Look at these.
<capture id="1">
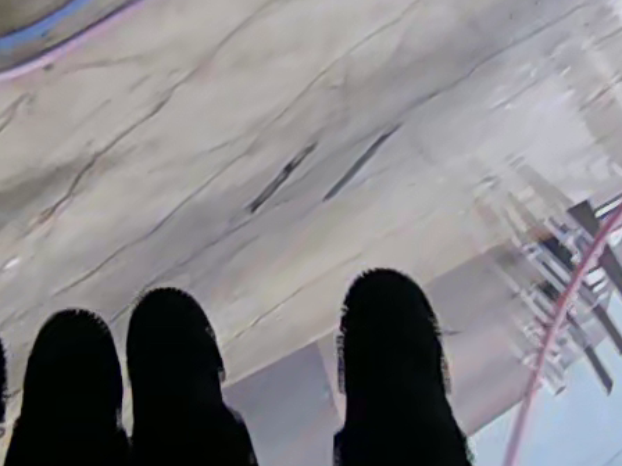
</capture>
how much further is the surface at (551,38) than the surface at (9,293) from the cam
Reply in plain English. It's 0.106 m farther away.
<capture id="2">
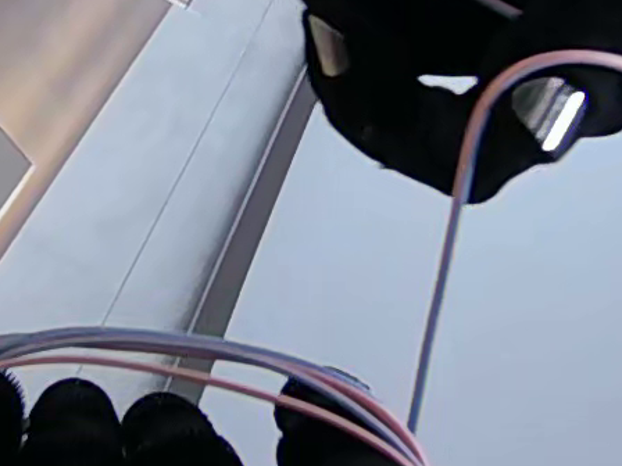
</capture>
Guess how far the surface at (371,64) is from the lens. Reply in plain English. 0.187 m.
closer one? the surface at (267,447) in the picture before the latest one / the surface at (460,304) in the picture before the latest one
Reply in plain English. It looks like the surface at (267,447) in the picture before the latest one is nearer.
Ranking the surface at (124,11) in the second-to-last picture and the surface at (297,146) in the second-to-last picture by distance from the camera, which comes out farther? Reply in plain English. The surface at (297,146) in the second-to-last picture sits farther back.
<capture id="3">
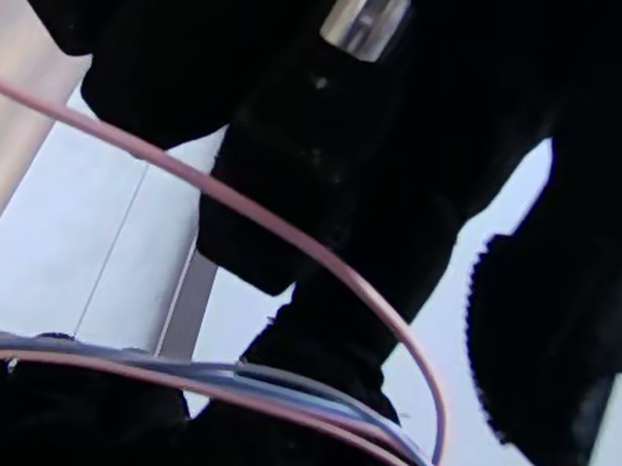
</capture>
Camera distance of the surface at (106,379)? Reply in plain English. Its depth is about 0.118 m.
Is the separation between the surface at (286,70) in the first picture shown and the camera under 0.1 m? Nope
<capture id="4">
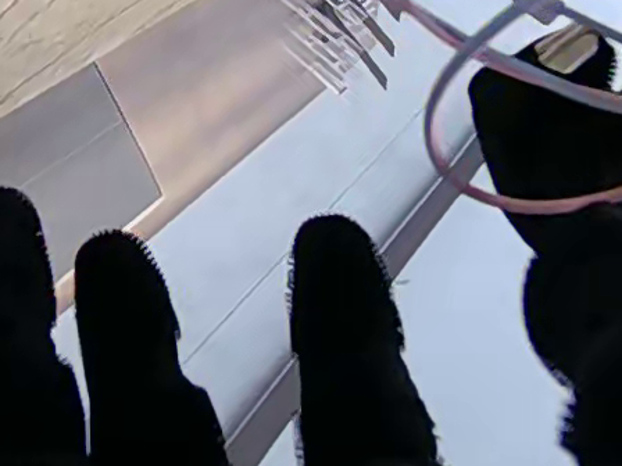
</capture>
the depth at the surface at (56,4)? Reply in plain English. Roughly 0.422 m from the viewpoint.
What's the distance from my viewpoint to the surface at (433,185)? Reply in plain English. Roughly 0.801 m.
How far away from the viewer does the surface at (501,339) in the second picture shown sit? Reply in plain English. 0.767 m.
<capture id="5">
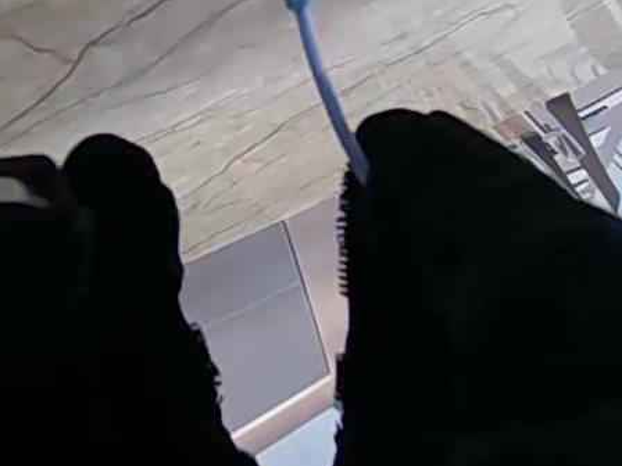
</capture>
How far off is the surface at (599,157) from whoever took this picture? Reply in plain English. Depth: 1.019 m.
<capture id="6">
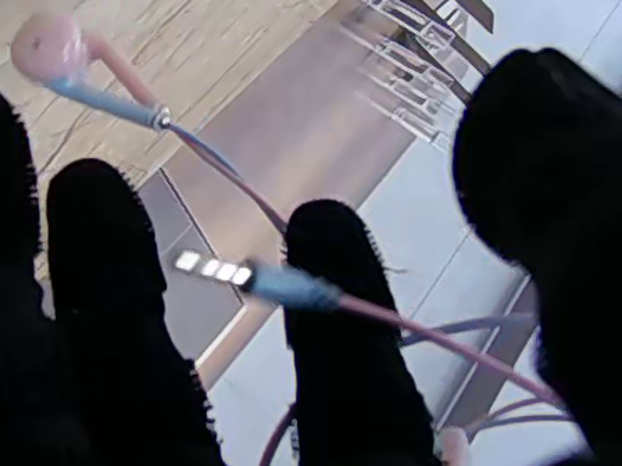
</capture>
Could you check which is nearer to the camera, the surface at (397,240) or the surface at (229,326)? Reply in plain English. The nearer one is the surface at (229,326).
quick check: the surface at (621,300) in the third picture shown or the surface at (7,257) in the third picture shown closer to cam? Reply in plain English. The surface at (621,300) in the third picture shown.
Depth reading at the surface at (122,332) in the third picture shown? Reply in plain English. That's 0.549 m.
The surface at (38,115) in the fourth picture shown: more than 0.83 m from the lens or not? Nope
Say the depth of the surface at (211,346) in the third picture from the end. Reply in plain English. I'd say 0.587 m.
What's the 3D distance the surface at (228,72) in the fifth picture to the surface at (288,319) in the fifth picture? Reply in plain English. I'd say 0.332 m.
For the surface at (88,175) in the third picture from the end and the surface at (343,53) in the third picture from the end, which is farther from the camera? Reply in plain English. The surface at (343,53) in the third picture from the end, I'd say.
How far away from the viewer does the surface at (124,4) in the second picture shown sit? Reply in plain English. I'd estimate 0.678 m.
